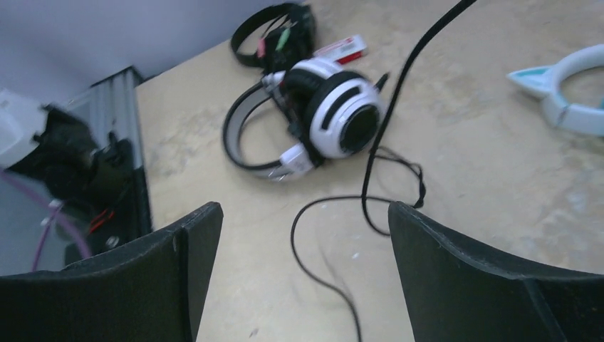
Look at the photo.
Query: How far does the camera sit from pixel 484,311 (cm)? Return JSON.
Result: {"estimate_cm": 7.0}
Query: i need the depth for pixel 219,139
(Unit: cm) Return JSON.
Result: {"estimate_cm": 47.9}
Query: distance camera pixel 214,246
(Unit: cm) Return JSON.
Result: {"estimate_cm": 13.8}
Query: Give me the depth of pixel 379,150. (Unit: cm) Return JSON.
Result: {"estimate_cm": 40.0}
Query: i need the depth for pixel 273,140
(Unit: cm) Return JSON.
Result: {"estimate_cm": 45.2}
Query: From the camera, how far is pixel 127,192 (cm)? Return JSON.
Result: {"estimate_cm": 45.5}
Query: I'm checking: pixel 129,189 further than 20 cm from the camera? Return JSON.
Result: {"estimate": true}
